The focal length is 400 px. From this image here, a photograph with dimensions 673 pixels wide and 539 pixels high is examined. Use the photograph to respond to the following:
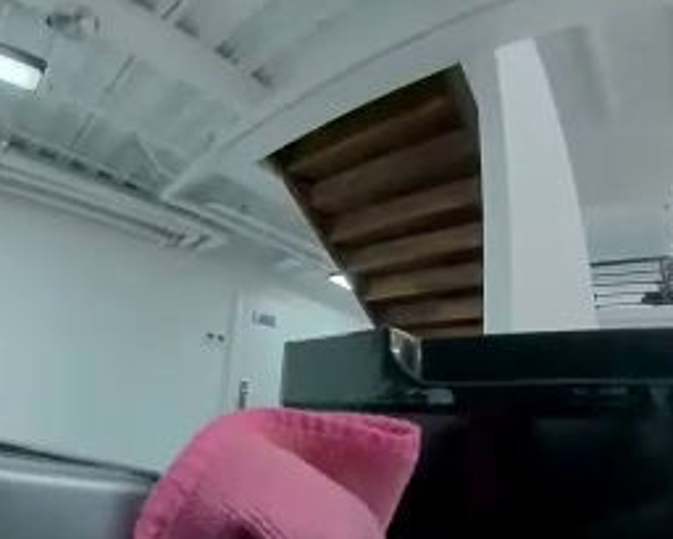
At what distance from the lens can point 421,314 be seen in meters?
2.928

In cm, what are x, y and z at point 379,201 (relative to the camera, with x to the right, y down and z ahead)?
(27.7, -44.6, 263.4)

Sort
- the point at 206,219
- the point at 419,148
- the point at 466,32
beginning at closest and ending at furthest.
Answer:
1. the point at 466,32
2. the point at 419,148
3. the point at 206,219

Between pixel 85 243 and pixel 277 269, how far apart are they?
6.267 feet

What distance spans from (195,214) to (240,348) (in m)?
1.347

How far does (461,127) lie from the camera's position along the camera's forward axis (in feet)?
6.780

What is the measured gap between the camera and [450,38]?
154.9cm

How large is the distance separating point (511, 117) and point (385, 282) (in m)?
1.620

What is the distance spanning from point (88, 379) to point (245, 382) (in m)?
1.468

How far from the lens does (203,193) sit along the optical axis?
2.914m

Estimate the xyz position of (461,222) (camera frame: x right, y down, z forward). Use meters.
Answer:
(0.750, -0.304, 2.415)

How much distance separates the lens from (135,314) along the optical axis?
2.998 m

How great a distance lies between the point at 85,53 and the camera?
1.880 meters

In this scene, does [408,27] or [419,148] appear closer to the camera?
[408,27]

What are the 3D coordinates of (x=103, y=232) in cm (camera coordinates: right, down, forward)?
(-180.0, -36.0, 294.6)

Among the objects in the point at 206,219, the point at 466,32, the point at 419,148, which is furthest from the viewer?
the point at 206,219

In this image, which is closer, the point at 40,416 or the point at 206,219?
the point at 40,416

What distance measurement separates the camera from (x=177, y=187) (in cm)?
263.5

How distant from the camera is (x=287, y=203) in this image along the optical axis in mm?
2974

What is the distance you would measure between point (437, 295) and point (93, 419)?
107.04 inches

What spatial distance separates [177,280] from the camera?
3348 millimetres

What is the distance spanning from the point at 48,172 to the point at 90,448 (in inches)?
77.18
